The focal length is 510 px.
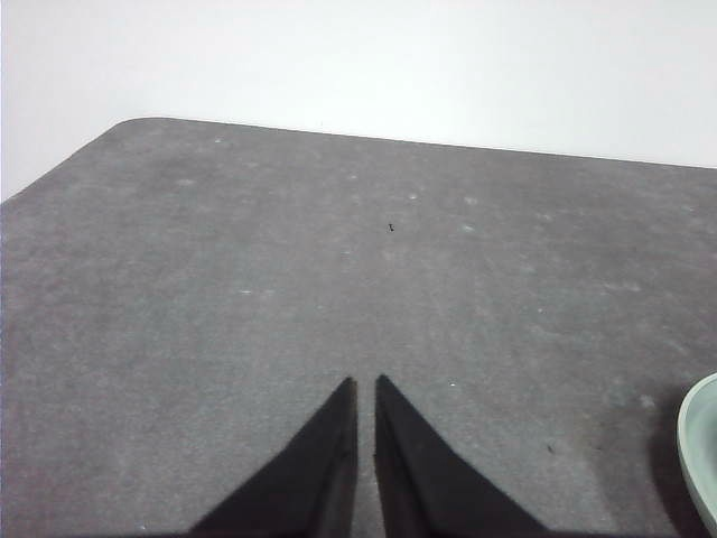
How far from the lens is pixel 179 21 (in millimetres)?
632

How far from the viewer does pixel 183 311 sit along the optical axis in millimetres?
344

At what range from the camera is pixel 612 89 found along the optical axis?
690 millimetres

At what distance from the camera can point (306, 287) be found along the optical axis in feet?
1.257

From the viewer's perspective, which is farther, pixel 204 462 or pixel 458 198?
pixel 458 198

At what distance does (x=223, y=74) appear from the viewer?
668 mm

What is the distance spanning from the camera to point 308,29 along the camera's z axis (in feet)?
2.100

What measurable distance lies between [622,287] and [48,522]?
16.55 inches

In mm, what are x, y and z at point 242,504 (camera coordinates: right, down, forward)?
(-18, 34, 73)

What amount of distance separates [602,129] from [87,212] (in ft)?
2.145

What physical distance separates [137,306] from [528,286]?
29.6 cm

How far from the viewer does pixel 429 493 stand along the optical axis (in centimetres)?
7.4

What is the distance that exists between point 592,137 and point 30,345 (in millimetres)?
710

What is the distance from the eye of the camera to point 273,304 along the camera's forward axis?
0.361 m

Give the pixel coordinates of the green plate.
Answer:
(704, 448)

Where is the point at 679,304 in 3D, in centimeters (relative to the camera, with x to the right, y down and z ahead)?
(25.4, 2.8, 41.6)

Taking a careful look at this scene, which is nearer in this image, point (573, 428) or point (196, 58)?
point (573, 428)

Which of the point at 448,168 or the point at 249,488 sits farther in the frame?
the point at 448,168
